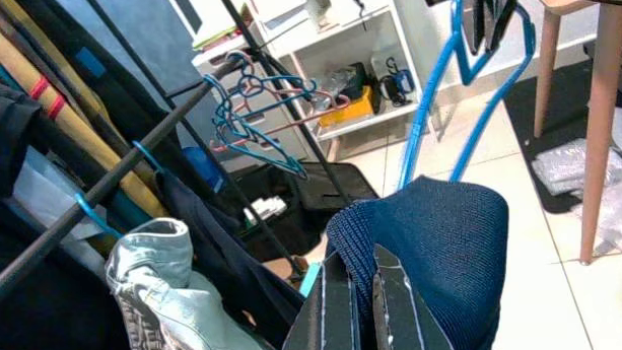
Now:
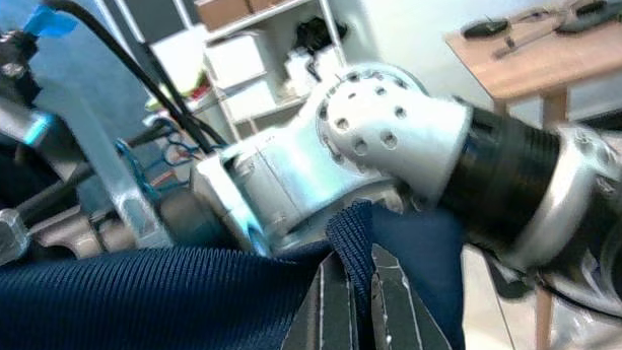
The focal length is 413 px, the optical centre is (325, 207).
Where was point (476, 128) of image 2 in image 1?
moved
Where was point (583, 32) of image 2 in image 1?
out of view
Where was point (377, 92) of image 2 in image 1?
moved
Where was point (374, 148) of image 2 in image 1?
moved
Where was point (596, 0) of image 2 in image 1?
out of view
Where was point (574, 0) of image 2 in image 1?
out of view
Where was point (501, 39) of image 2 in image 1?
out of view
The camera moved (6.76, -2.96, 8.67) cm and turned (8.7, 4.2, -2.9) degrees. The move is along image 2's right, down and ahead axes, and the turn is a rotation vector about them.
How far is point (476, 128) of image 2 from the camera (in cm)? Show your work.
In image 1: it moved, so can't triangulate
Depth: about 18.1 cm
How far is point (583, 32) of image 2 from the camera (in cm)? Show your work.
In image 1: out of view, so can't triangulate
Depth: about 84.7 cm
